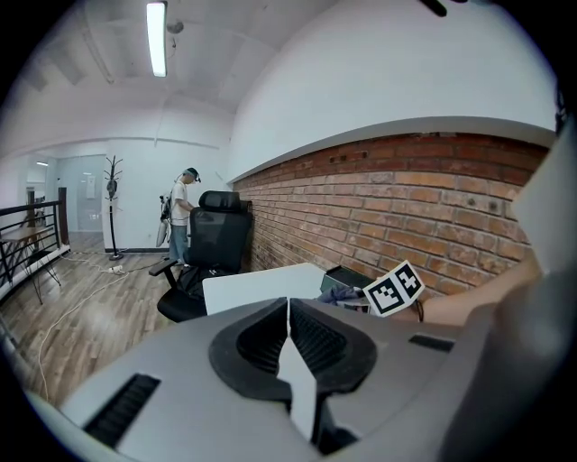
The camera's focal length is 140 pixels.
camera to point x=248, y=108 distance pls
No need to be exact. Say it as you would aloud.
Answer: One thousand six hundred forty millimetres.
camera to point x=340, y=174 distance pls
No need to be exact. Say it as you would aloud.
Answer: Six hundred sixty-nine millimetres.
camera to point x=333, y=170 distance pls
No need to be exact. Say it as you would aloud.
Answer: Seven hundred six millimetres.
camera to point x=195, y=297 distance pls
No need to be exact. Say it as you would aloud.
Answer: Seven hundred thirty-six millimetres.
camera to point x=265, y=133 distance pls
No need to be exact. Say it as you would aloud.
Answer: One thousand ninety-eight millimetres.
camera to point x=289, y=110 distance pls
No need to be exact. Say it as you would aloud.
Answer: Seven hundred eighty-eight millimetres.
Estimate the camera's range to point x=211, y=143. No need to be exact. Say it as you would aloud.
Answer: Two thousand two hundred eighty-four millimetres.
